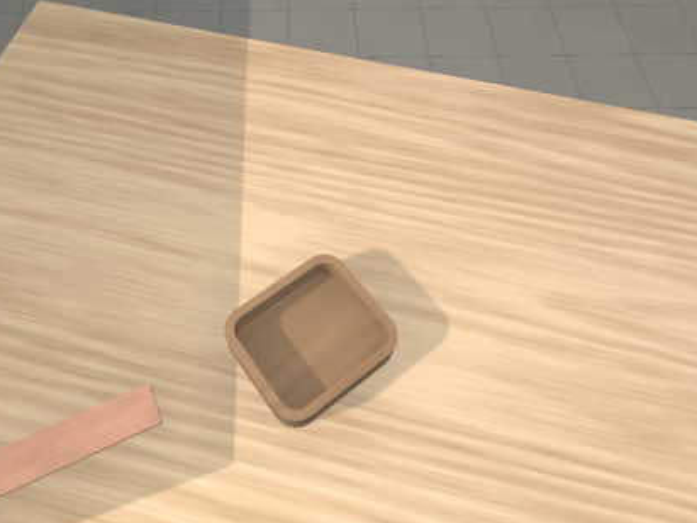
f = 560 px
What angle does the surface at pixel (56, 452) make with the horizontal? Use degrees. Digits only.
0
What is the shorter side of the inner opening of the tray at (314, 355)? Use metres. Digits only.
0.058
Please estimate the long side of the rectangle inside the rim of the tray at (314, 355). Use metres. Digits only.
0.067
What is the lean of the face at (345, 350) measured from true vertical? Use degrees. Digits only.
90
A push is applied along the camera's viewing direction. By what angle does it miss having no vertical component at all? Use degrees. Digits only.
65
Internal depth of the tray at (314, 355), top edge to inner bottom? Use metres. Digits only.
0.016
